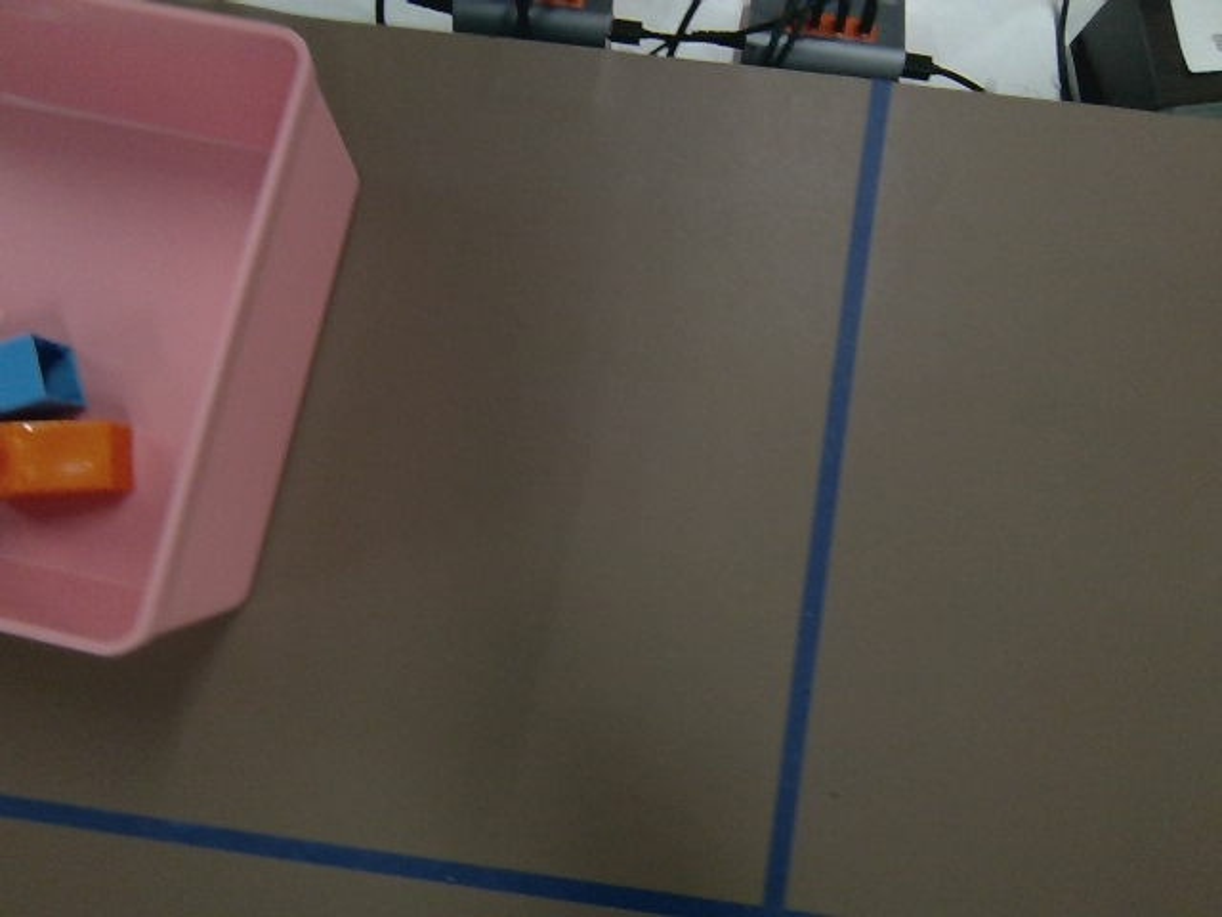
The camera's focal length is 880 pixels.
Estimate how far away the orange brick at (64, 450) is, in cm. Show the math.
True size ≈ 3.3 cm
Edge pixels: (63, 420), (67, 492)
Size in pixels = sqrt((67 - 63)^2 + (492 - 420)^2) = 72 px
Distance = focal length * true size / size in pixels = 880 * 3.3 / 72 = 40.3 cm
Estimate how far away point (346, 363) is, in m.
0.423
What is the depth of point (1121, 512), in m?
0.410
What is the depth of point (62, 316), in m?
0.426
